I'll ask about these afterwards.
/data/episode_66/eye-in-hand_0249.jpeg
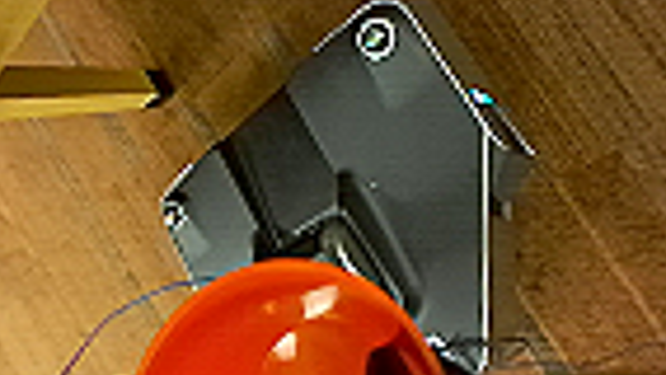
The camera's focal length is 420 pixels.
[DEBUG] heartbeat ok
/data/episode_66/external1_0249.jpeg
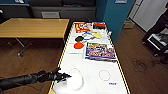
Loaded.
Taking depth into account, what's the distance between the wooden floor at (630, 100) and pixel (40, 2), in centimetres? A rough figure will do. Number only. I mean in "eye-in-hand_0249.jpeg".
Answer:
83
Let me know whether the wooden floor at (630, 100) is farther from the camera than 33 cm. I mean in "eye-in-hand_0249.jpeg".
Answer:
Yes.
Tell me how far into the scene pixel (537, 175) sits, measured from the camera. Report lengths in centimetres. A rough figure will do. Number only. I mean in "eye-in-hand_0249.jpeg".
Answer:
79
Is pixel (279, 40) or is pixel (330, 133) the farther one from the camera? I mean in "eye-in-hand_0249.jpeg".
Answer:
pixel (279, 40)
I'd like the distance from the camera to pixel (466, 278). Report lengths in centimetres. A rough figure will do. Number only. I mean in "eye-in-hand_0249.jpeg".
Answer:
57
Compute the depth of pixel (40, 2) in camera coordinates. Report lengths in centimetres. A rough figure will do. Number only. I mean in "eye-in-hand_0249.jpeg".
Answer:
36
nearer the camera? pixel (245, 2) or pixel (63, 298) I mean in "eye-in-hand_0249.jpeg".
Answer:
pixel (245, 2)
